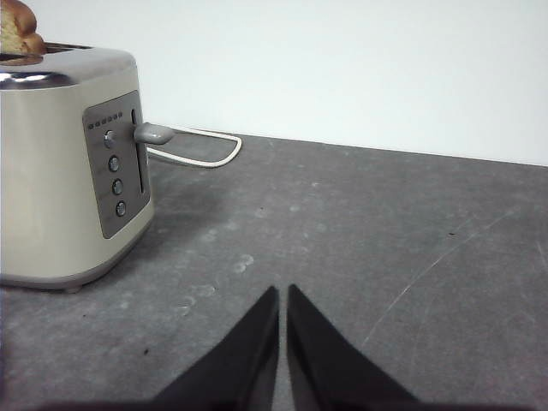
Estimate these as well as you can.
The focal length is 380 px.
From the look of it, point (358, 387) is 3 in from the camera.
The range from the camera to the grey lever at (152, 134) is 13 in.
The camera sees the toaster at (60, 172) at a depth of 11 in.
From the viewpoint of this photo, point (252, 352) is 3 in away.
The z-distance from the camera to point (102, 171) is 12 in.
Of point (528, 101) and point (369, 205), the more remote from the camera is point (528, 101).
Looking through the camera, point (252, 51) is about 27 in away.
